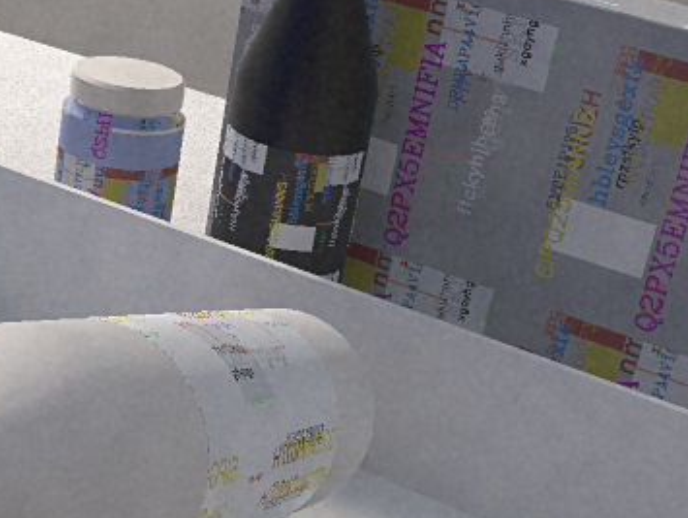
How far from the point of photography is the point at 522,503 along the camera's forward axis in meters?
0.57

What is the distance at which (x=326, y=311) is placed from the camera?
588 mm

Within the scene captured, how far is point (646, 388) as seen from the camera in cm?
63.1

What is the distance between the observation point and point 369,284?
2.212 feet

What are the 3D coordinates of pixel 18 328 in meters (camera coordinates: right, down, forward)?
(-0.083, 0.018, 0.376)

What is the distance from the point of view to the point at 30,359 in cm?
36.2

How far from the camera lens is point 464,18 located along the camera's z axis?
0.62 metres

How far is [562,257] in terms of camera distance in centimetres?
63.2

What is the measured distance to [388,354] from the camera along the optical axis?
1.904 feet

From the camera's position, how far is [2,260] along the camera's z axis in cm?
65.3

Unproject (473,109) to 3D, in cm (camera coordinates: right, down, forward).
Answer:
(5.4, -6.3, 63.1)
